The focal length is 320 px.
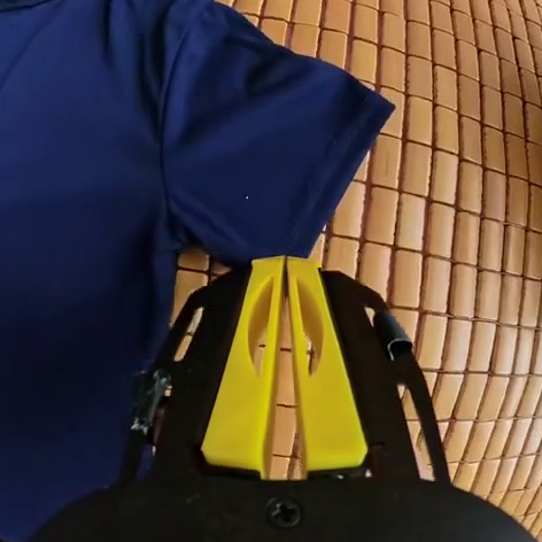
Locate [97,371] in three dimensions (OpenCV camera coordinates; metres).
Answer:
(-0.099, 0.057, 0.164)

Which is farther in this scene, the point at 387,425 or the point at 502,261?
the point at 502,261

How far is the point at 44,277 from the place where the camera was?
0.161 meters

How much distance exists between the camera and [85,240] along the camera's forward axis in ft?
0.532

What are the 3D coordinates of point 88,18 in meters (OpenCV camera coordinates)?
(-0.126, -0.168, 0.158)

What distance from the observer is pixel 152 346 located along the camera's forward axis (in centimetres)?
16.6

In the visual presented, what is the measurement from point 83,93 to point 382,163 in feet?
0.607

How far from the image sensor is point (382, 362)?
0.075m

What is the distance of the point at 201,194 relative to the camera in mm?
162

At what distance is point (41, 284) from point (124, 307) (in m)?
0.055

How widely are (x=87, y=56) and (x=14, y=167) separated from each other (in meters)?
0.083

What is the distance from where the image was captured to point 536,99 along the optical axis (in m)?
0.168

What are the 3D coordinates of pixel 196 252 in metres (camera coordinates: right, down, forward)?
(-0.039, -0.010, 0.165)

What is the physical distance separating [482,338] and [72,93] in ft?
0.964

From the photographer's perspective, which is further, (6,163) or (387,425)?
(6,163)

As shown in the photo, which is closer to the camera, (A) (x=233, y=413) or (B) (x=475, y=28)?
(A) (x=233, y=413)

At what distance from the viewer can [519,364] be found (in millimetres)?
169

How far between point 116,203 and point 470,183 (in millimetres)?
207

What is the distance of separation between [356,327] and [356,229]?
94 millimetres

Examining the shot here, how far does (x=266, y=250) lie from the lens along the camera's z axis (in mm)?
163

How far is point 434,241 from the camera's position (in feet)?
0.556
